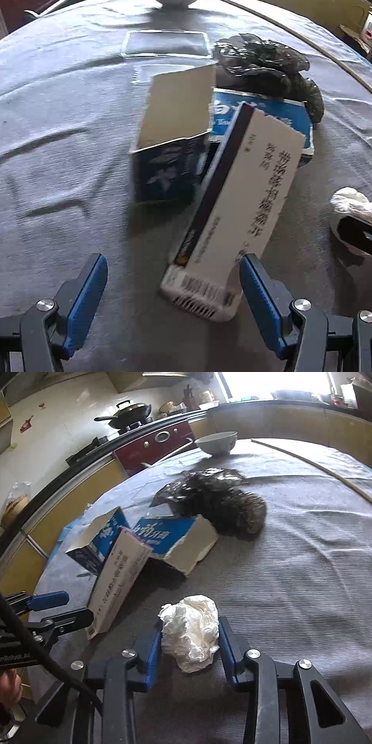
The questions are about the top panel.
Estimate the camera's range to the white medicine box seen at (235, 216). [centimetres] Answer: 12.5 centimetres.
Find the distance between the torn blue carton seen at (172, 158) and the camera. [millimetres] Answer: 113 millimetres.
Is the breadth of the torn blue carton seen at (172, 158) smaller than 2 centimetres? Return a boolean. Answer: False
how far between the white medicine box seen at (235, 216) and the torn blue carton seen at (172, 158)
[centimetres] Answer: 4.6 centimetres.
